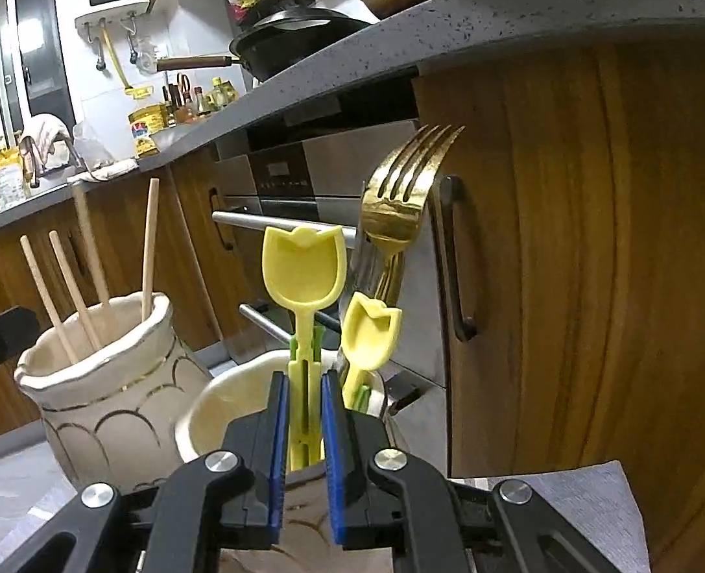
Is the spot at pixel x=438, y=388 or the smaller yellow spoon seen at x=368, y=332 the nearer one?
Closer: the smaller yellow spoon seen at x=368, y=332

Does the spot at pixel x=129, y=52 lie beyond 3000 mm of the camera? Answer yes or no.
no

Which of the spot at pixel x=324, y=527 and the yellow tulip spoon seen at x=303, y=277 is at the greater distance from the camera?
The yellow tulip spoon seen at x=303, y=277 lies farther out.

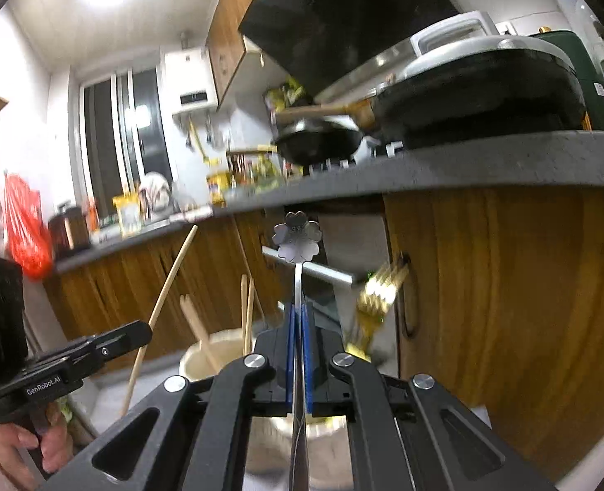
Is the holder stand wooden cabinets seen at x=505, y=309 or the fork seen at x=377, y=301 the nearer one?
Closer: the fork

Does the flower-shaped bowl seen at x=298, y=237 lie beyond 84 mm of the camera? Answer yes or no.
yes

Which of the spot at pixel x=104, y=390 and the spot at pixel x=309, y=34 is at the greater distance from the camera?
The spot at pixel x=104, y=390 lies farther out.

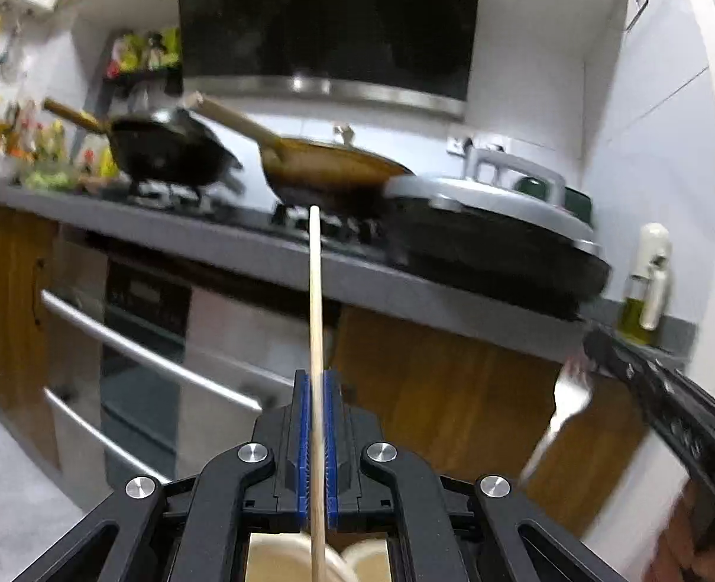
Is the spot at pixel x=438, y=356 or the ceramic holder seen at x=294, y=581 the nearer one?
Closer: the ceramic holder seen at x=294, y=581

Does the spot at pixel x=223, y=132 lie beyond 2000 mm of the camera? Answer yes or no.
no

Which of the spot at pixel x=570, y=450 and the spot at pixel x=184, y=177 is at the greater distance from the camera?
The spot at pixel x=184, y=177 lies farther out.

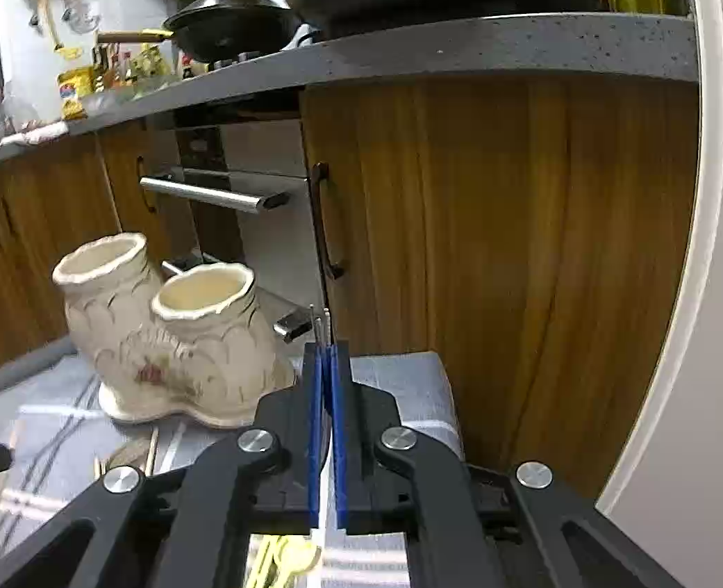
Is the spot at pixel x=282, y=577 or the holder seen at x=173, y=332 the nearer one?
Closer: the spot at pixel x=282, y=577

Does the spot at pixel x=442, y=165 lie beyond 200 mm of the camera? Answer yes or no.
yes

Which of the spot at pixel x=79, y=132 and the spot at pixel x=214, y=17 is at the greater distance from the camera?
The spot at pixel x=79, y=132 lies farther out.

